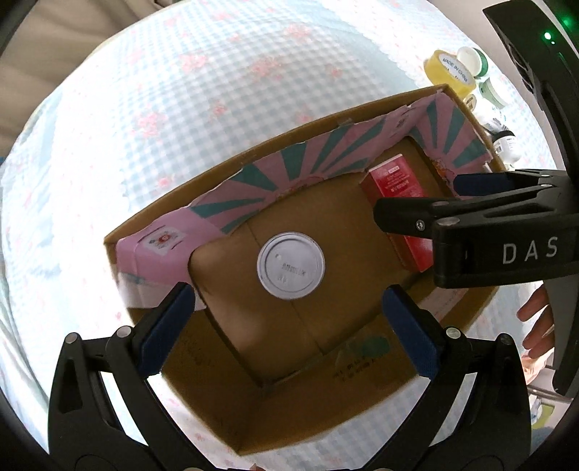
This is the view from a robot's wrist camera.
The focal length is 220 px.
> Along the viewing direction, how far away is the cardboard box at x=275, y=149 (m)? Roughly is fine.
Depth: 0.14 meters.
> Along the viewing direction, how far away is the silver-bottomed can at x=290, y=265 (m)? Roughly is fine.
Depth: 0.15 meters.
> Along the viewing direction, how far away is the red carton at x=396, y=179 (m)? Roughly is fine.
Depth: 0.18 meters.
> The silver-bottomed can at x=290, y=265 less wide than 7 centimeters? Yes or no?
Yes.
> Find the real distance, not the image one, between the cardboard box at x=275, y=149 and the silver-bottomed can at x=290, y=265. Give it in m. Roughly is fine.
Straight line: 0.08 meters.
